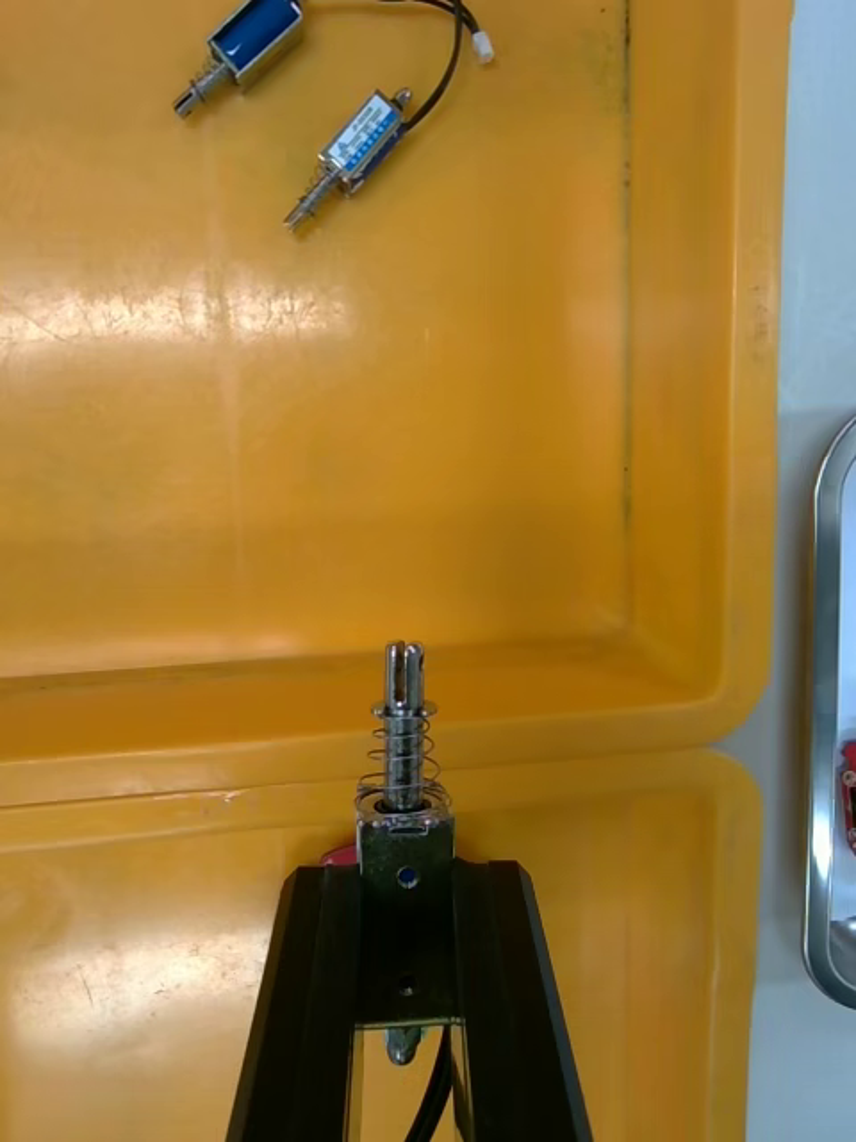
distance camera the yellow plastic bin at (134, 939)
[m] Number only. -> 0.287
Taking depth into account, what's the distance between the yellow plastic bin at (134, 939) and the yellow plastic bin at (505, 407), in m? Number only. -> 0.264
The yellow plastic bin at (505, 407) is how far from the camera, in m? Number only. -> 0.268
